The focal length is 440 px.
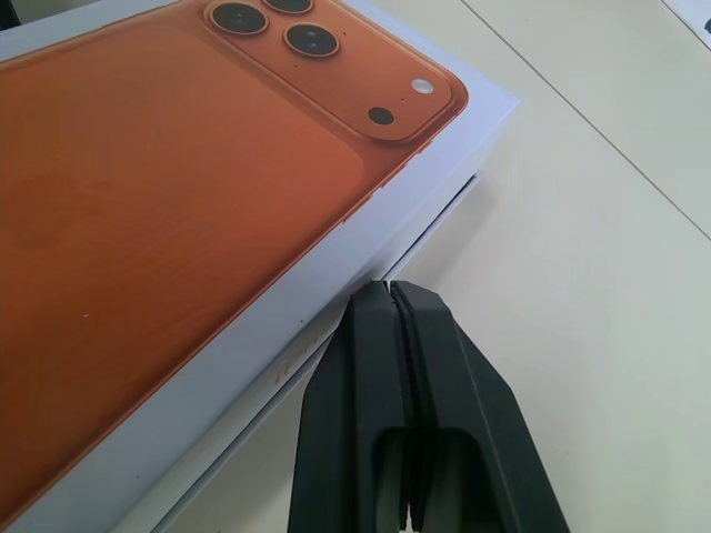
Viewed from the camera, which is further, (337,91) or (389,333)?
(337,91)

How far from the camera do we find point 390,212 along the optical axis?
9.7 cm

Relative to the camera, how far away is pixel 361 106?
0.111 meters

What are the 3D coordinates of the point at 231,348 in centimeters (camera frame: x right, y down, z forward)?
(-2.0, 1.4, 7.5)

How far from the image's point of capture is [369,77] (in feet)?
0.383

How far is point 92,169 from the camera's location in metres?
0.088

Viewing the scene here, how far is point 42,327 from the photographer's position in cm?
7.2

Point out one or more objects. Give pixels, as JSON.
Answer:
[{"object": "white box", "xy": [434, 230]}]

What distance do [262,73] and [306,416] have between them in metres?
0.087

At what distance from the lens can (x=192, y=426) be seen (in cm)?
6.8

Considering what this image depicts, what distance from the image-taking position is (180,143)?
3.74 inches

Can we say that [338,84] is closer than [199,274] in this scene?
No

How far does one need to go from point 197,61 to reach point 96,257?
57 millimetres

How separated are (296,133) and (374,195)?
0.080 ft

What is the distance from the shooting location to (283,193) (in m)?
0.093

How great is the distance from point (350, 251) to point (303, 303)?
0.050 feet

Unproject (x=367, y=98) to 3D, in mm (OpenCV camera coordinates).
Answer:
(4, -43, 113)
